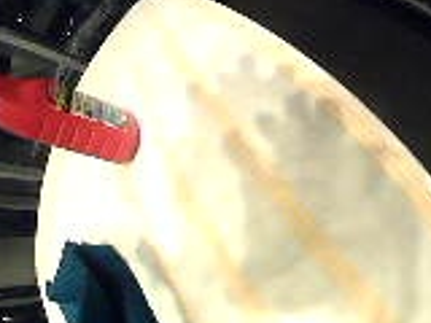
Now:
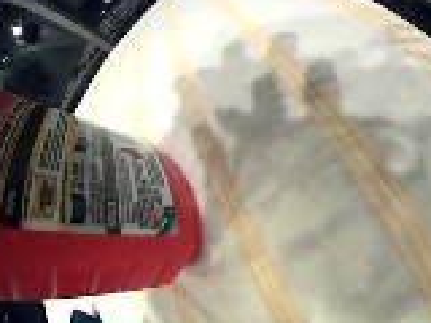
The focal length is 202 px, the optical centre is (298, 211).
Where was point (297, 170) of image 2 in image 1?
[174, 95]
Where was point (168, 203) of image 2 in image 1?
[123, 120]
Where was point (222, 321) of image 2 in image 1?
[143, 176]
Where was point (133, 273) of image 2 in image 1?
[105, 143]
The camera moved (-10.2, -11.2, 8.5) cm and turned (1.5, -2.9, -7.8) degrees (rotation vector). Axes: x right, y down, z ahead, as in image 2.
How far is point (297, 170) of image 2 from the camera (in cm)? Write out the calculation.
Match in image 1: (174, 95)
Lens distortion: too large to triangulate
Estimated depth ≈ 9.3 cm
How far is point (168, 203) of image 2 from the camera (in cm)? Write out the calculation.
Match in image 1: (123, 120)
Lens distortion: too large to triangulate
Estimated depth ≈ 8.3 cm
